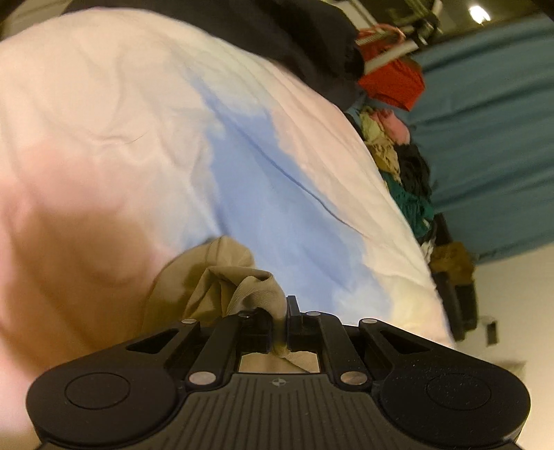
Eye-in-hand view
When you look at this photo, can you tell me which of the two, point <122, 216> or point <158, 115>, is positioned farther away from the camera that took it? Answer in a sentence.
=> It would be point <158, 115>.
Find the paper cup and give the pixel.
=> This photo doesn't show any paper cup.
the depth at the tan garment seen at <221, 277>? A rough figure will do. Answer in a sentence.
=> I'd estimate 15 centimeters.
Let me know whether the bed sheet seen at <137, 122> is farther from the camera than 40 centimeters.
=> nope
